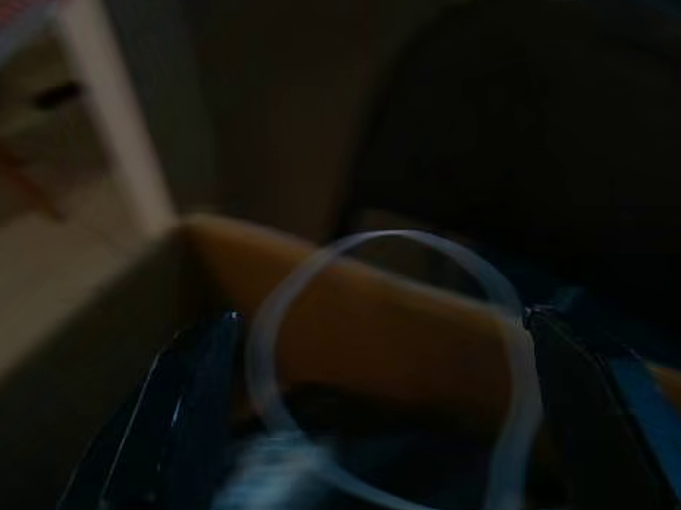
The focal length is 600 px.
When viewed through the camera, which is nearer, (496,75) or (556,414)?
(556,414)

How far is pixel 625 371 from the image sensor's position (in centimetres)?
8.2

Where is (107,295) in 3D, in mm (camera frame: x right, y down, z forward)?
(-151, 26, 390)

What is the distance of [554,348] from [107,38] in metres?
0.856

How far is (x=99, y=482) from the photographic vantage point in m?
0.067

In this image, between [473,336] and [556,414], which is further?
[473,336]

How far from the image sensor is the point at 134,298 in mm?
410

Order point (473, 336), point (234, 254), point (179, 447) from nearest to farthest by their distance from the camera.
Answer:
1. point (179, 447)
2. point (473, 336)
3. point (234, 254)

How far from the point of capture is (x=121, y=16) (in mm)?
816

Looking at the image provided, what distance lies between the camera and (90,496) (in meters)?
0.066

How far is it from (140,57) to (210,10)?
0.403 ft

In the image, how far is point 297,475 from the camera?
1.059ft

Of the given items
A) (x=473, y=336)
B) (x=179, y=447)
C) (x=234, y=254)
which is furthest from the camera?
(x=234, y=254)

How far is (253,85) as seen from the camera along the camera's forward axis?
2.815 feet

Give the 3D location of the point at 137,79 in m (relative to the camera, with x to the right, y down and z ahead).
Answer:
(-0.294, -0.254, 0.861)

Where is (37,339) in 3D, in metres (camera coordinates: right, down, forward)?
(-0.179, 0.050, 0.355)

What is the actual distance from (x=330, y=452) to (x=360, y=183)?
0.618ft

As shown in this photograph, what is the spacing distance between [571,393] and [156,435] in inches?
2.35

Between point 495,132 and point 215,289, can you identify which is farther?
point 215,289

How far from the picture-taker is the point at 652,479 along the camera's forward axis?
0.222 ft

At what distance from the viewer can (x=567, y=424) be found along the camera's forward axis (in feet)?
0.300

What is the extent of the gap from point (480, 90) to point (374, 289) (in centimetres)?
13.4

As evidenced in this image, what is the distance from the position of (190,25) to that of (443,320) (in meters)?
0.712
